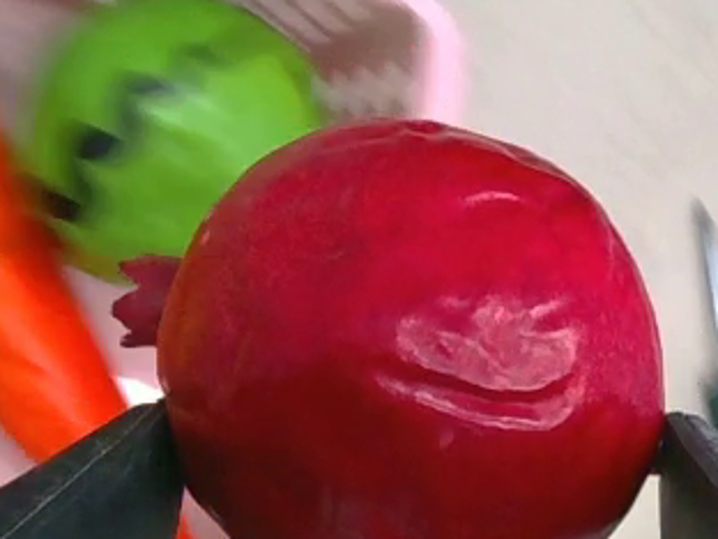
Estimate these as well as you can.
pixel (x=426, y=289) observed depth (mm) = 117
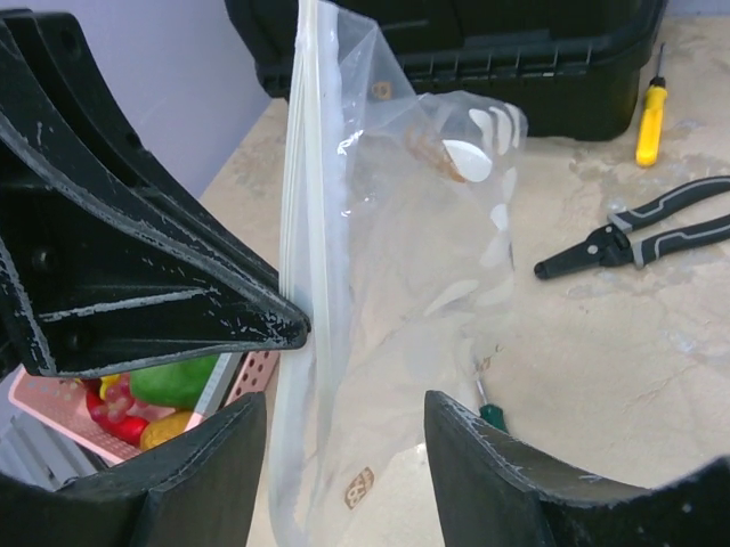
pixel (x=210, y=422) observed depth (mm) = 107
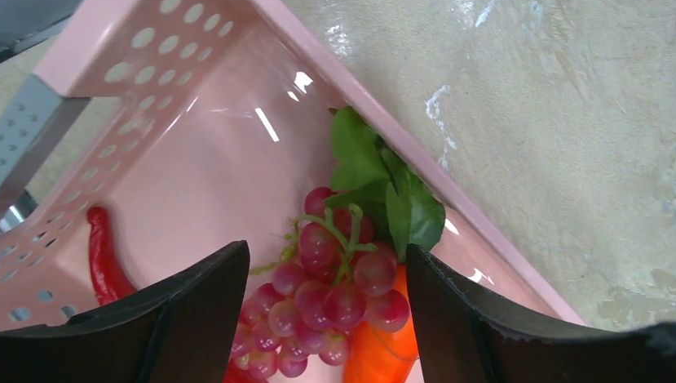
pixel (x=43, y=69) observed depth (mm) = 103
